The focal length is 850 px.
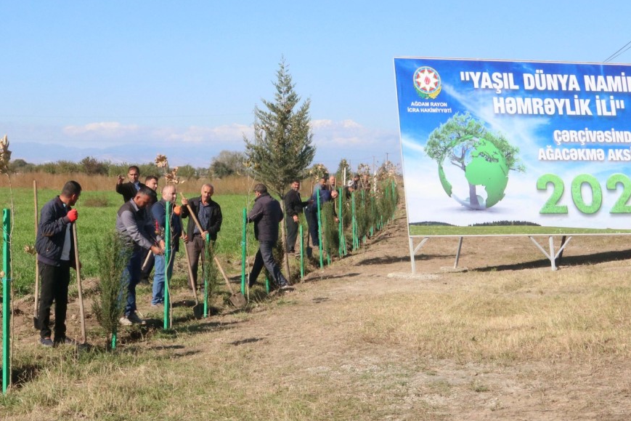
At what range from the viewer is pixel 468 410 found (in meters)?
6.65

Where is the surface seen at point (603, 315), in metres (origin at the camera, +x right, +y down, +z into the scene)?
(3.32, 1.22, 10.19)

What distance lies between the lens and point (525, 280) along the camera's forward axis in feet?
45.6

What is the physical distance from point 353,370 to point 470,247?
14438 mm

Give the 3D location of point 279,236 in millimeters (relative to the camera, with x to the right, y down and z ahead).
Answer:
(-604, 432, 13984)

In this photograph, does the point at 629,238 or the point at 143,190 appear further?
the point at 629,238

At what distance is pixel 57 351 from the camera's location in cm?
844

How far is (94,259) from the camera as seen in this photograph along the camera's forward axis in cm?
1622

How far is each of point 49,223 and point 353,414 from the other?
3.94m

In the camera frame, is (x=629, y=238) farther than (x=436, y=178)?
Yes

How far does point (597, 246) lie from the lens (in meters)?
20.6

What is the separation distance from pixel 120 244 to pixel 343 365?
108 inches

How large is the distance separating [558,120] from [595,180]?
1.29 meters

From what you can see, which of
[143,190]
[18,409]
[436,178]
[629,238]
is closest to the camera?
[18,409]

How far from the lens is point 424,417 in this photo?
6.46 metres

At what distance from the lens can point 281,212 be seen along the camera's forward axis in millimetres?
13978

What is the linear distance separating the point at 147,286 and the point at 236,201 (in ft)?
100

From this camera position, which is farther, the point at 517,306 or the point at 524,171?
the point at 524,171

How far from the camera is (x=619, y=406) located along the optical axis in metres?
6.62

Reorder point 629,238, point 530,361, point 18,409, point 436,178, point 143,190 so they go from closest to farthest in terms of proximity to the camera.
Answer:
point 18,409
point 530,361
point 143,190
point 436,178
point 629,238

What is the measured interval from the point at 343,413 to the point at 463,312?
15.0 ft

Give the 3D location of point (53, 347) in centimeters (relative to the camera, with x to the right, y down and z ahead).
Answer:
(-274, 143, 868)

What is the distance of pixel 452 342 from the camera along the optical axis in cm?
905
